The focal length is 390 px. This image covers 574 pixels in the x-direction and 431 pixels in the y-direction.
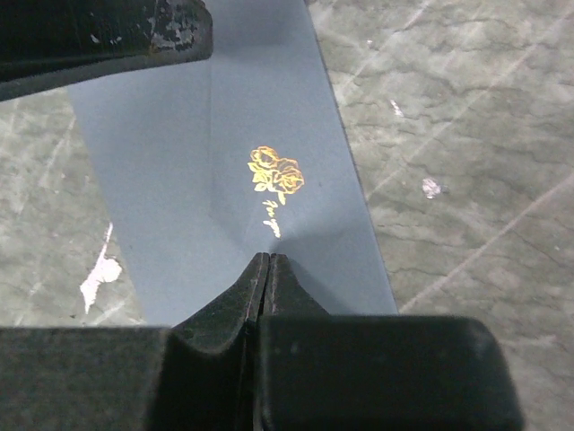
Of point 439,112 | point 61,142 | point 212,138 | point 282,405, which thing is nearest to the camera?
point 282,405

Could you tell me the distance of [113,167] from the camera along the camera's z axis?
0.564 feet

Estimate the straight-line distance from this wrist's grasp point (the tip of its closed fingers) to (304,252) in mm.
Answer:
13

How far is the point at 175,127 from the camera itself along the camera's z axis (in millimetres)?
160

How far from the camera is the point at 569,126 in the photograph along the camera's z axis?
0.400ft

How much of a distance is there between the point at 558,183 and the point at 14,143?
22.9 cm

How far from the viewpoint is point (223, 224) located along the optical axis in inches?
6.32

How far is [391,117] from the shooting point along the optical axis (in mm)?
136

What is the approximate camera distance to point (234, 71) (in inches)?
5.88

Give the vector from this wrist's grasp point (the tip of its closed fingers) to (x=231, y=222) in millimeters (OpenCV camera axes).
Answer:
(-17, -15, 10)

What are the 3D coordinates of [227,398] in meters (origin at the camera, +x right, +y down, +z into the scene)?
(-0.009, 0.026, 0.056)

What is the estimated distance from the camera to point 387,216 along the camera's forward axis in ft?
0.47

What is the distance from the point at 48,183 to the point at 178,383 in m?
0.18

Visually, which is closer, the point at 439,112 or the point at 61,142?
the point at 439,112

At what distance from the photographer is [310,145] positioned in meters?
0.14

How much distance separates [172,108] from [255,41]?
4.3 cm

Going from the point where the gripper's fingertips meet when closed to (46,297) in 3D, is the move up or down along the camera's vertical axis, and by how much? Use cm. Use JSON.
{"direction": "down", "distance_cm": 2.4}

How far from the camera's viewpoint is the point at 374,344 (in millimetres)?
33

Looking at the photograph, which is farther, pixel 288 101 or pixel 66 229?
pixel 66 229

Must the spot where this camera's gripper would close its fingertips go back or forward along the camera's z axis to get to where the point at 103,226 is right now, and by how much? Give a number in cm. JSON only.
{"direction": "forward", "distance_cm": 2.9}

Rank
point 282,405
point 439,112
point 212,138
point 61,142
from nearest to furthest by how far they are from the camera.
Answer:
1. point 282,405
2. point 439,112
3. point 212,138
4. point 61,142

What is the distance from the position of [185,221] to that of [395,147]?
9.0 cm

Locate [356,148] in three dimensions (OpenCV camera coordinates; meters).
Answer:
(0.025, -0.024, 0.141)

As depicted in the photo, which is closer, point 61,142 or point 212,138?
point 212,138

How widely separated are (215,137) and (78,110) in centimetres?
6.8

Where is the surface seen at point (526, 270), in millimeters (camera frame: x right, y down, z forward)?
(82, 19, 132)

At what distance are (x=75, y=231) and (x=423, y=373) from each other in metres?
0.19
